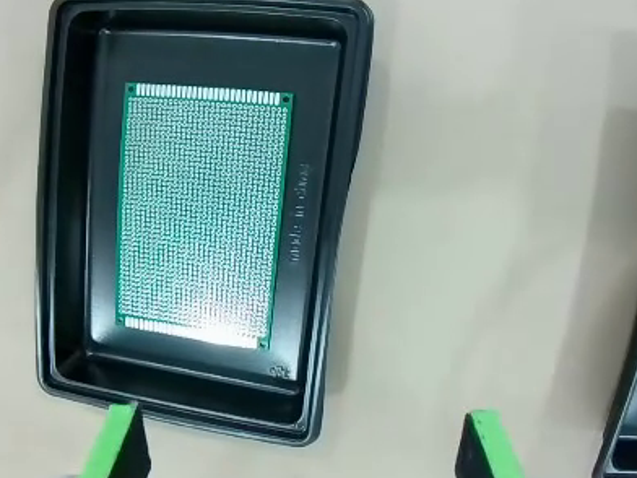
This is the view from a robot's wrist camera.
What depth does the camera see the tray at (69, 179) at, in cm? approximately 25.0 cm
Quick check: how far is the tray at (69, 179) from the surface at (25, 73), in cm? approximately 6.7 cm
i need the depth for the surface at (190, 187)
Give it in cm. approximately 26.1 cm
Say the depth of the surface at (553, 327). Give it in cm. approximately 25.4 cm
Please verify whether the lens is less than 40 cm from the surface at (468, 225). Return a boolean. true
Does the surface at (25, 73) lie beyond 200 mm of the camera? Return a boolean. true
